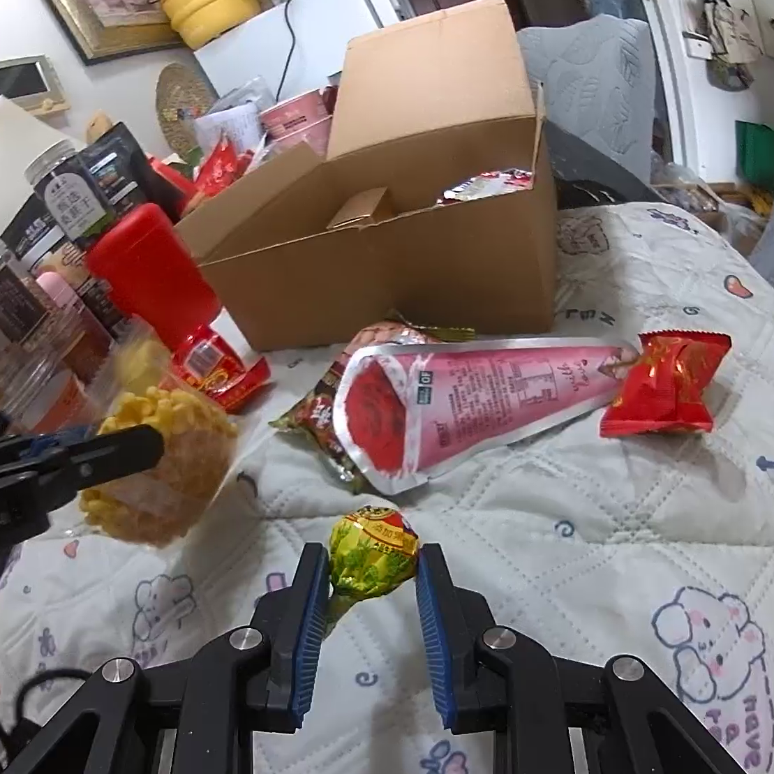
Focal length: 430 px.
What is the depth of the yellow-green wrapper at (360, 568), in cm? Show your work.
True size ~ 2.3 cm
Opposite edges: (333, 525), (379, 597)
Size in pixels = sqrt((379 - 333)**2 + (597 - 525)**2) = 85 px
Distance = focal length * true size / size in pixels = 430 * 2.3 / 85 = 11.6 cm
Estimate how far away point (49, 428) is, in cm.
31.5
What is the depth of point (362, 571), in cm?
10.8
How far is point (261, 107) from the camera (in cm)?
51.9
